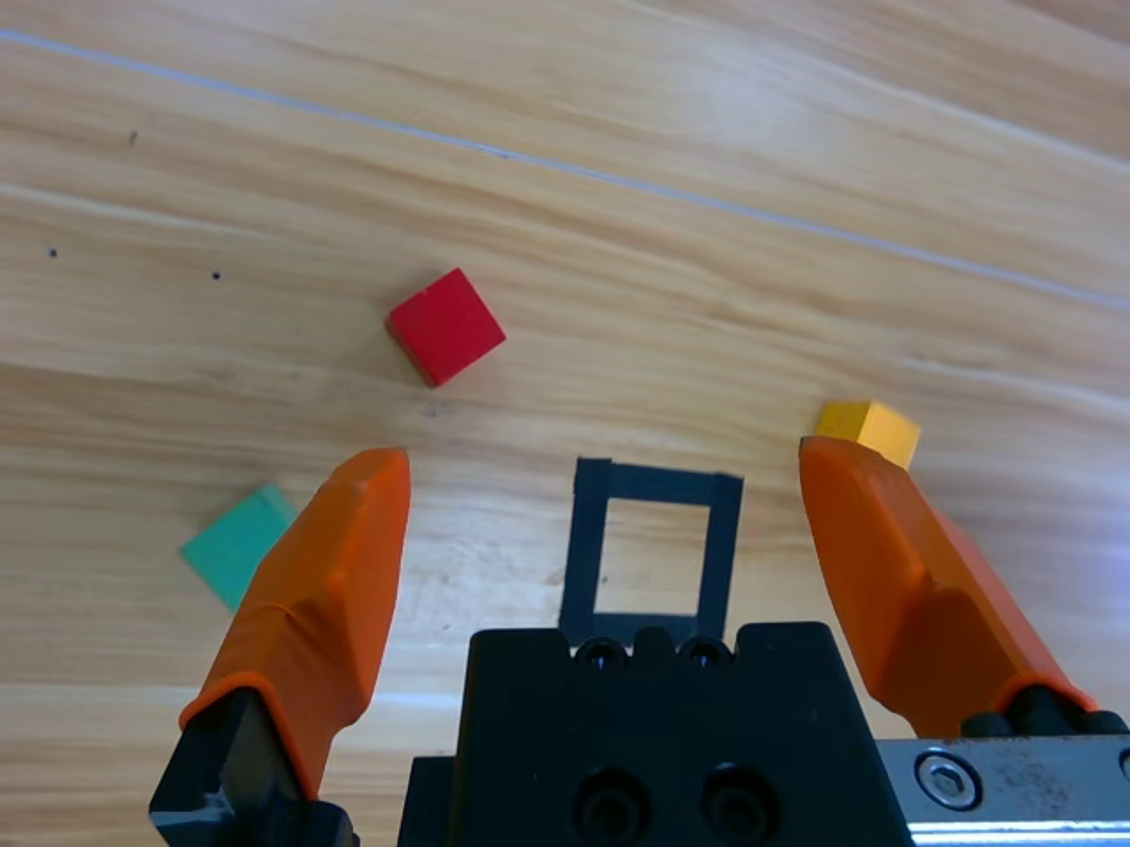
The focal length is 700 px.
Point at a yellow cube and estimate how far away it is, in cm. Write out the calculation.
Location: (867, 426)
Edge pixels: (821, 408), (915, 445)
Apparent span = √((915 - 821)² + (445 - 408)²) = 101 px
Real span ≈ 5.6 cm
Distance = focal length × real span / apparent span = 700 × 5.6 / 101 = 38.8 cm
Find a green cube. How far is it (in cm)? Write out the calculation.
Location: (242, 542)
Edge pixels: (205, 581), (290, 504)
Apparent span = √((290 - 205)² + (581 - 504)²) = 115 px
Real span ≈ 4.6 cm
Distance = focal length × real span / apparent span = 700 × 4.6 / 115 = 28.0 cm
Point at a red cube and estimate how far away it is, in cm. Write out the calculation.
Location: (445, 325)
Edge pixels: (407, 354), (484, 301)
Apparent span = √((484 - 407)² + (354 - 301)²) = 93 px
Real span ≈ 4.3 cm
Distance = focal length × real span / apparent span = 700 × 4.3 / 93 = 32.4 cm
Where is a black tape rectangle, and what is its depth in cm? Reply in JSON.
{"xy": [654, 480], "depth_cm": 38.9}
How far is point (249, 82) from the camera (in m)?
0.330
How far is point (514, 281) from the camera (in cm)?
36.6
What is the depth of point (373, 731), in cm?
34.6
